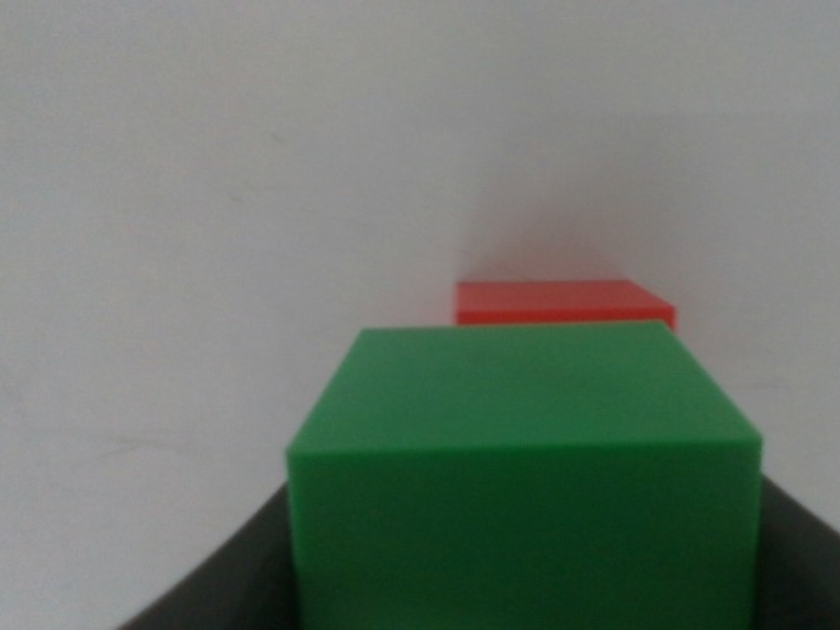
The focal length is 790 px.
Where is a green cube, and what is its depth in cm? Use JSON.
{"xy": [524, 457], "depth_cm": 9.7}
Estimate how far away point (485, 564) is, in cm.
9.8
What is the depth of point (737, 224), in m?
0.229
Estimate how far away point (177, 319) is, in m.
0.215
